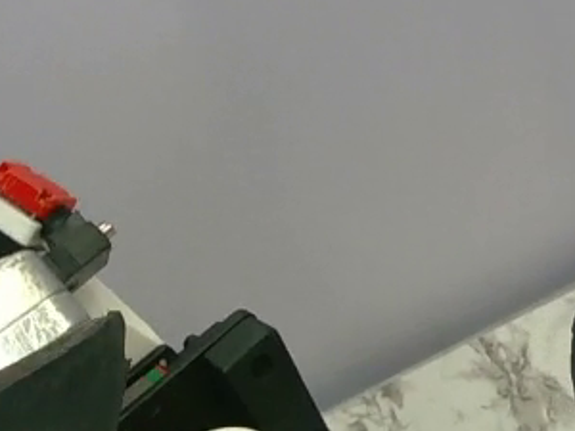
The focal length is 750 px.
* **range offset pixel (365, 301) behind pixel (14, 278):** 63.8 centimetres.
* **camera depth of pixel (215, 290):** 75.5 centimetres.
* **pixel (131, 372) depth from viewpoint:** 22.4 centimetres.
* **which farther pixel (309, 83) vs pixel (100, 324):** Pixel (309, 83).
